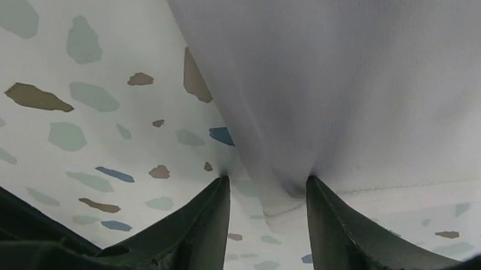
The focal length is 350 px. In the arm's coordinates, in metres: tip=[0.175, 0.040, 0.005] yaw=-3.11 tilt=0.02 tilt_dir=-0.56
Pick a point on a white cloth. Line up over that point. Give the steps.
White cloth: pixel (380, 37)
Spot straight below the gripper: (266, 183)
Gap right in the image ≈ 0.031 m
Gap up in the image ≈ 0.071 m
Image right, in the arm's axes = (cos(yaw), sin(yaw)) = (cos(-3.11), sin(-3.11)) = (-1.000, -0.032)
Image up, in the arm's axes = (-sin(yaw), cos(yaw)) = (0.032, -1.000)
Move = gap right × image right + gap up × image up = 0.031 × (-1.000, -0.032) + 0.071 × (0.032, -1.000) = (-0.029, -0.072) m
Target = tip + move = (0.175, 0.040) + (-0.029, -0.072) = (0.146, -0.032) m
Distance to move = √((-0.029)² + (-0.072)²) = 0.078 m
Lined up before moving (within 0.02 m)? 0.078 ≥ 0.02, so no
